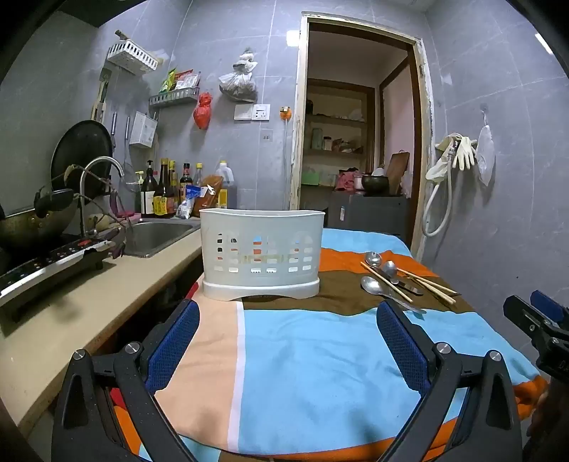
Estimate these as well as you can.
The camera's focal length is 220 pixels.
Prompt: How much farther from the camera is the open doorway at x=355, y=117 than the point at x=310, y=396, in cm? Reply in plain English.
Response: Estimated 188.1 cm.

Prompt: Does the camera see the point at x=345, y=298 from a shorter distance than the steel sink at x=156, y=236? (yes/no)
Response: yes

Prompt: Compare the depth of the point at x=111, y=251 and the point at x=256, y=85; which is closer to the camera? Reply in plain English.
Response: The point at x=111, y=251 is closest.

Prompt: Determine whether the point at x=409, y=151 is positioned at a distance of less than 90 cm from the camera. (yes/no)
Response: no

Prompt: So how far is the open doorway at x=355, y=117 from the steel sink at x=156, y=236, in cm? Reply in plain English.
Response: Approximately 222.9 cm.

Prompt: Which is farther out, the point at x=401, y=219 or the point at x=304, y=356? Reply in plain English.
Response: The point at x=401, y=219, by depth.

